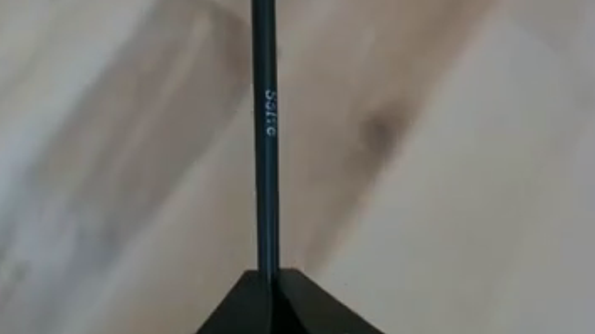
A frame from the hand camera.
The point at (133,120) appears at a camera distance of 14.4 cm.
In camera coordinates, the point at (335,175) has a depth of 15.5 cm.
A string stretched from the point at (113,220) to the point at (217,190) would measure 2.8 cm.
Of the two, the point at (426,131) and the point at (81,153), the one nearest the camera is the point at (81,153).
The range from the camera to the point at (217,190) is 14.4 cm.
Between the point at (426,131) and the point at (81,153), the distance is 9.8 cm.
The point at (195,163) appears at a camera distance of 14.5 cm.
